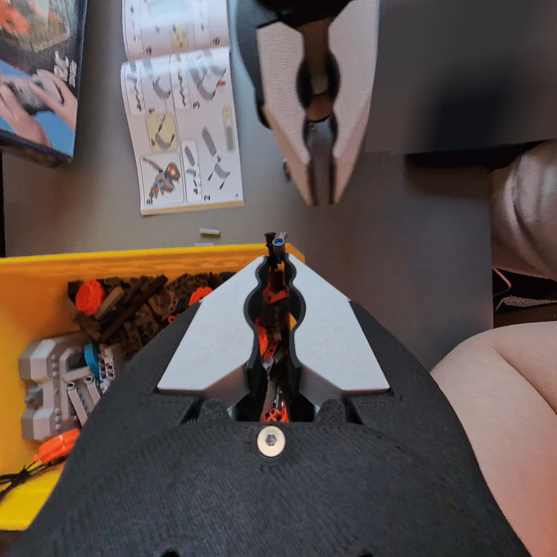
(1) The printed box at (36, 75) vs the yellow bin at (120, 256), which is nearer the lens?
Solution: The yellow bin, by the look of it.
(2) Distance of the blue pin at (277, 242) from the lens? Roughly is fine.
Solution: 143 mm or so.
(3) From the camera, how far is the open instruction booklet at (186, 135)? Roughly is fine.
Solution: The depth is 271 mm.
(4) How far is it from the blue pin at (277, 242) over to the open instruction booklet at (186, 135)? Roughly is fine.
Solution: 220 mm or so.
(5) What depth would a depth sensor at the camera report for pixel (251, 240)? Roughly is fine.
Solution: About 274 mm.
